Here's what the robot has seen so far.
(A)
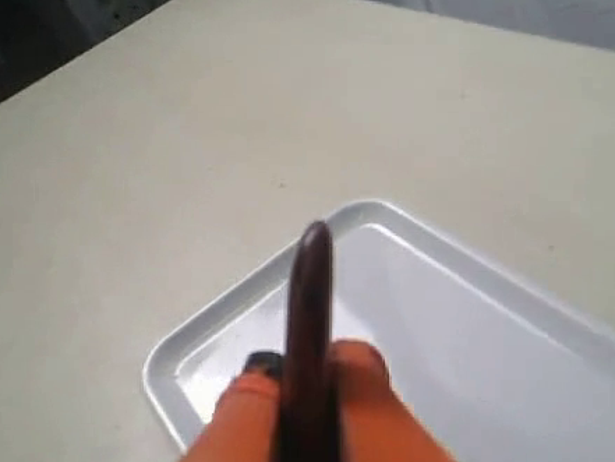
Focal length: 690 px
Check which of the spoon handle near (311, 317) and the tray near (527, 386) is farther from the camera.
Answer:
The tray.
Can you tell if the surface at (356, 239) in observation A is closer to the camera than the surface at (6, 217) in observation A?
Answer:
Yes.
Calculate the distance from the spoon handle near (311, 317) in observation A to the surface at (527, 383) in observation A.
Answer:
~27.0 centimeters.
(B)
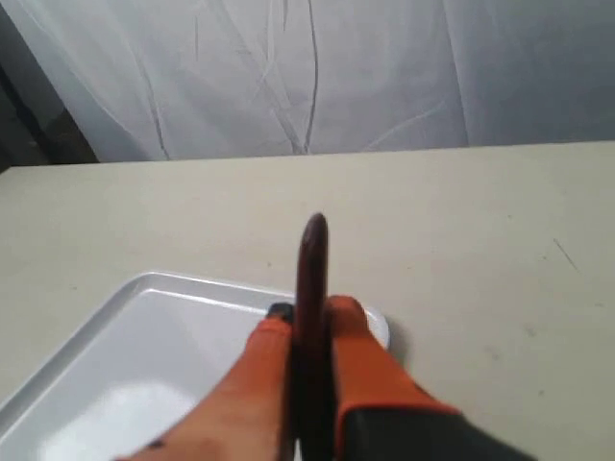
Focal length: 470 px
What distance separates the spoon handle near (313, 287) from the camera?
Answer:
~9.5 centimeters.
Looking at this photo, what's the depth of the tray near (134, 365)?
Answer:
~35.4 centimeters.
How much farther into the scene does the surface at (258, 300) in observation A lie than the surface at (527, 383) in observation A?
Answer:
~10.4 centimeters.
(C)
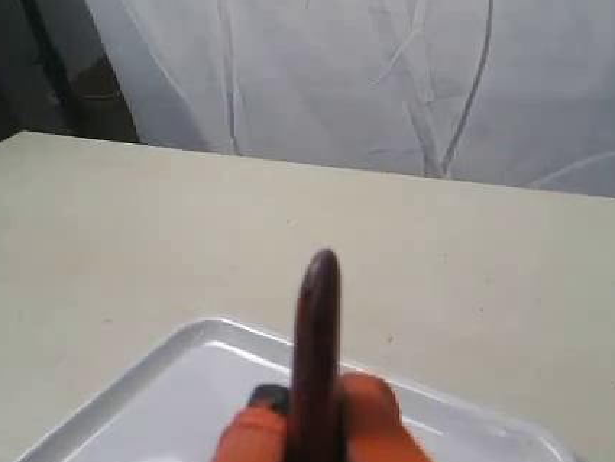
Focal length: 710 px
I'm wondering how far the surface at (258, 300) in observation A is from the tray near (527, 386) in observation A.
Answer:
~17.6 centimeters.
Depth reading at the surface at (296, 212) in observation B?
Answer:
~45.6 centimeters.
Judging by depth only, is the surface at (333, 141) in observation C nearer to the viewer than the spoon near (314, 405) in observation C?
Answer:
No.
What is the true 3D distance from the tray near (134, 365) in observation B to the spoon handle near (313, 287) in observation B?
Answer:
~30.6 centimeters.
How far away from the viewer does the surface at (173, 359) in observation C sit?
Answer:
~44.5 centimeters.
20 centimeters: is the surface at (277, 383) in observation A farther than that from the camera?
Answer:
No.
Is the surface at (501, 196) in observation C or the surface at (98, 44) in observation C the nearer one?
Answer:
The surface at (501, 196) in observation C.
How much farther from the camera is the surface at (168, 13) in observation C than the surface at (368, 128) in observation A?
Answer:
29.0 centimeters.
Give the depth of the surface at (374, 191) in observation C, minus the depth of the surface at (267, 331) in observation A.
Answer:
15.7 centimeters.
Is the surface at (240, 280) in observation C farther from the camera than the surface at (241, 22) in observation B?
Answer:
No.
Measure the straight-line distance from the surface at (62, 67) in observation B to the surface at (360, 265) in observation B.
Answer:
~69.7 centimeters.
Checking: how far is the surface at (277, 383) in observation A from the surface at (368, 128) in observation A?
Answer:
~45.4 centimeters.
